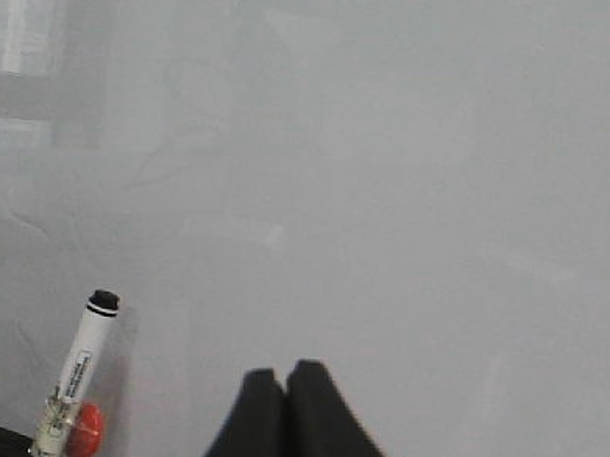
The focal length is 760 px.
1. Measure the straight-line distance from the surface at [445, 378] to the surface at [113, 217].
A: 38 cm
B: 11 cm
C: 6 cm
D: 21 cm
D: 21 cm
2. Guess how far the surface at [258, 415] is from the lens.
A: 10 cm
B: 20 cm
C: 5 cm
A: 10 cm
3. Please compare the surface at [587, 180] and the surface at [187, 103] and say which is nearer to the camera.
A: the surface at [187, 103]
B: the surface at [587, 180]
B: the surface at [587, 180]
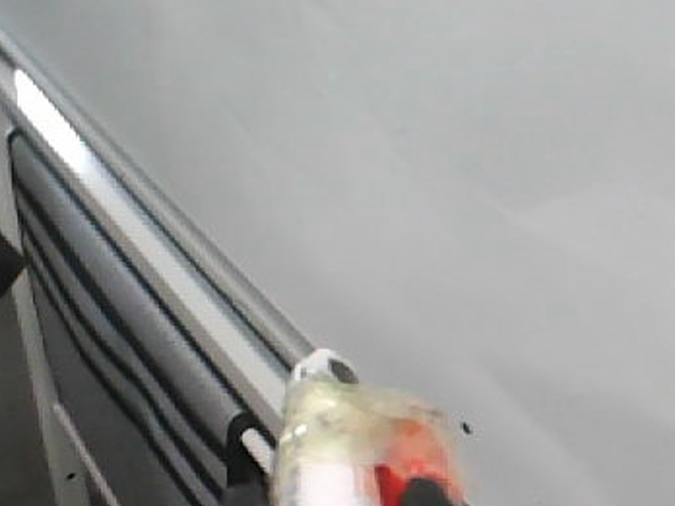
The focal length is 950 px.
4. Measure the straight-line distance from the surface at [546, 218] to the surface at [225, 18].
A: 6 cm
B: 10 cm
C: 18 cm
C: 18 cm
5. Guess how far the surface at [49, 318] is from the lens.
A: 47 cm
B: 87 cm
C: 160 cm
D: 297 cm
B: 87 cm
6. Please compare the surface at [668, 495] and the surface at [225, 18] and say which is nearer to the camera.
A: the surface at [668, 495]
B: the surface at [225, 18]
A: the surface at [668, 495]
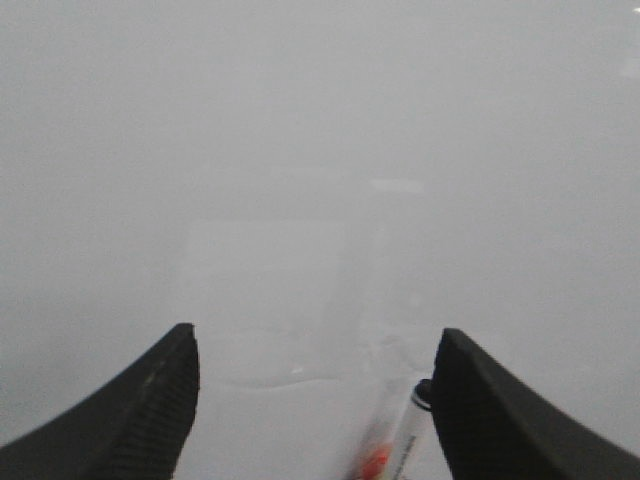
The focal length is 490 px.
7. Measure the straight-line distance from the surface at [587, 300] to the surface at [251, 340].
A: 10 cm
B: 19 cm
B: 19 cm
8. Guess how far the surface at [198, 376] is from the lens.
A: 11 cm
B: 18 cm
A: 11 cm
9. Please compare the surface at [130, 404] and the surface at [75, 322] and say which is nearer to the camera.
A: the surface at [130, 404]
B: the surface at [75, 322]
A: the surface at [130, 404]
